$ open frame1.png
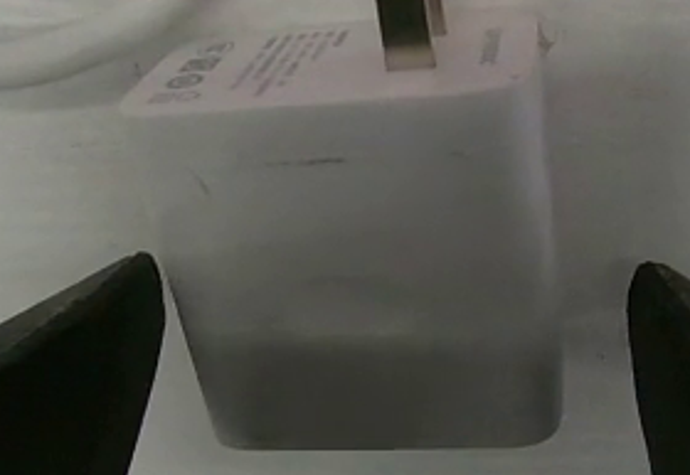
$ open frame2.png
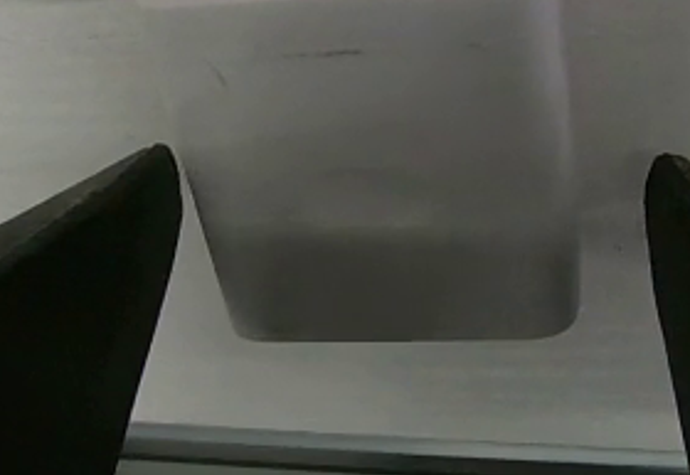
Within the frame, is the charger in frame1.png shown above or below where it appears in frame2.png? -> Below.
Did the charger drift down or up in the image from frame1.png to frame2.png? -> Up.
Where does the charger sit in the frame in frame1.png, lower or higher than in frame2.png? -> Lower.
